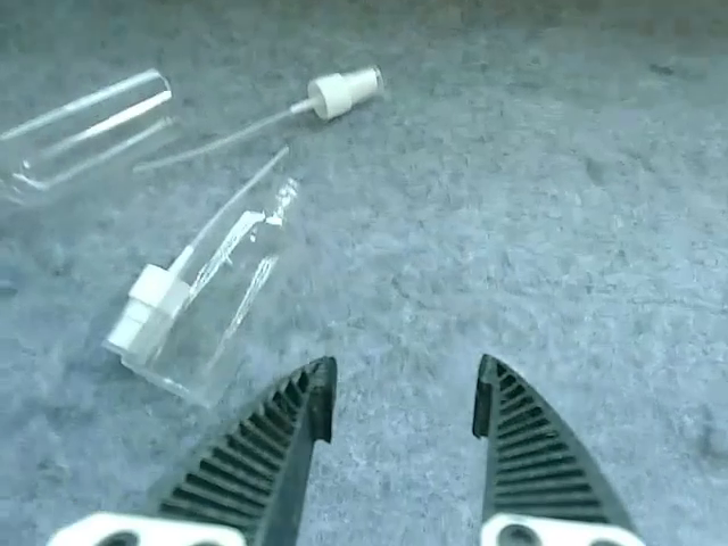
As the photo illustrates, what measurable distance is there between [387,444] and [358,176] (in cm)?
14.3

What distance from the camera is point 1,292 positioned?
0.241m

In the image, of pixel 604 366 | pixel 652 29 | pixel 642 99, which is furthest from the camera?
pixel 652 29

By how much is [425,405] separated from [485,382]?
0.404 feet

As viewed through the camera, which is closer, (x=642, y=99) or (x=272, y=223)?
(x=272, y=223)

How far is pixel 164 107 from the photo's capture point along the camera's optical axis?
0.295 m

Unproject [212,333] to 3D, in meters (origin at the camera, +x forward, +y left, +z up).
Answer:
(0.241, 0.077, -0.028)

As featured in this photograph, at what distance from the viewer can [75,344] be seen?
234 millimetres

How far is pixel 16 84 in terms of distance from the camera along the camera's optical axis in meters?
0.293

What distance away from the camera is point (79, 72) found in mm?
300

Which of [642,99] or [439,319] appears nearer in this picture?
[439,319]

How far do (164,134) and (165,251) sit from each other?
0.074 m

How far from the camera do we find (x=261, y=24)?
329mm

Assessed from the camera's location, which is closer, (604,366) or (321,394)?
(321,394)

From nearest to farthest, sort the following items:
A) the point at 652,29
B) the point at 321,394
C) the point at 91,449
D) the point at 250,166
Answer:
the point at 321,394
the point at 91,449
the point at 250,166
the point at 652,29

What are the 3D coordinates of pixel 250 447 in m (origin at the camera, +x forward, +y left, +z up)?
(0.094, 0.023, -0.032)

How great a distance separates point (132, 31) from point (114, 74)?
0.036m

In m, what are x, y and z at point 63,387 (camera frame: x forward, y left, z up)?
(0.226, 0.138, -0.050)

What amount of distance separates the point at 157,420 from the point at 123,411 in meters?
0.015

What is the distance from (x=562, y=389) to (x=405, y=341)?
0.256ft

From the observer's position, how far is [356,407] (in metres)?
0.233

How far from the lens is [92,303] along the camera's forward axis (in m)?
0.243

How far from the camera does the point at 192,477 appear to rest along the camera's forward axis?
0.085 meters
